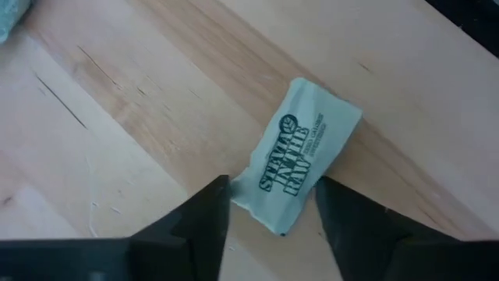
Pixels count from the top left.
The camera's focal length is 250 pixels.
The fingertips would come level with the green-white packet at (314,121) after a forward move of 0.5 centimetres.
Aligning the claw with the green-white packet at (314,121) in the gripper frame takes 1.6 centimetres right and 2.8 centimetres up.
